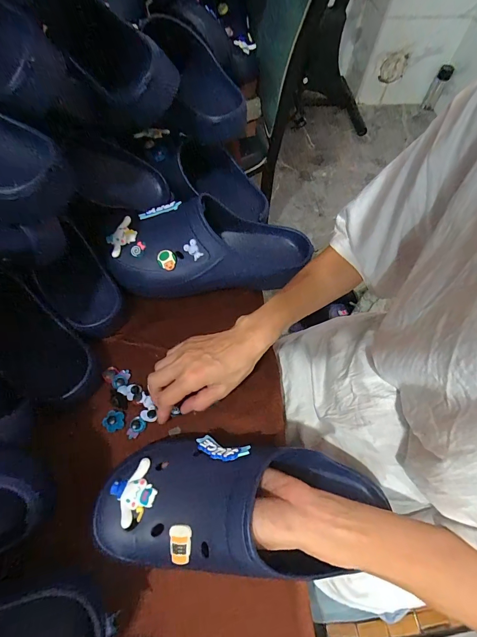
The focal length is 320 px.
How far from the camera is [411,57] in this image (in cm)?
167.4

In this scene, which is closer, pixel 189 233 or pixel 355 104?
pixel 189 233

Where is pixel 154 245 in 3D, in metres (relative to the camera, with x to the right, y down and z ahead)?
(-0.115, -0.100, 0.444)

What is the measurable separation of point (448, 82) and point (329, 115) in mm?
684

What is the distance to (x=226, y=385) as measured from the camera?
366 millimetres

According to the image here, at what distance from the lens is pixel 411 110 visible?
1797 mm

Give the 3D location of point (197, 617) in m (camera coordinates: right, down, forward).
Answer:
(-0.041, 0.296, 0.320)

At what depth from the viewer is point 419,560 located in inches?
10.32

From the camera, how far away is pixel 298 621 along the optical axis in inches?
12.73

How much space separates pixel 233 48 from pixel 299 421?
786 mm

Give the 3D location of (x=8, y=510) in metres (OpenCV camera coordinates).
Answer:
(-0.201, 0.168, 0.281)

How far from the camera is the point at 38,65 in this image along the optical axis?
0.379 metres

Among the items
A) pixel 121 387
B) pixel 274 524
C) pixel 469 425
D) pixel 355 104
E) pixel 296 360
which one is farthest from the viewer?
pixel 355 104

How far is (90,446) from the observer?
1.275 feet

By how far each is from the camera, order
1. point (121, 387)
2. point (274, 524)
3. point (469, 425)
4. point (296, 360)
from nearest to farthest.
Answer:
point (469, 425) < point (274, 524) < point (121, 387) < point (296, 360)

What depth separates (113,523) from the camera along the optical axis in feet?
0.978

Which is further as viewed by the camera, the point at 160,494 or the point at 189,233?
the point at 189,233

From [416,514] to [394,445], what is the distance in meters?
0.075

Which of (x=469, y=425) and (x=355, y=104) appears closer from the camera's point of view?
(x=469, y=425)

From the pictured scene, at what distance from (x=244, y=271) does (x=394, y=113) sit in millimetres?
1917

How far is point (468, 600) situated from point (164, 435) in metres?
0.314

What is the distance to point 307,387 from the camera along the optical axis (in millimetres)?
489

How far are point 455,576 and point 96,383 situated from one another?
0.403m
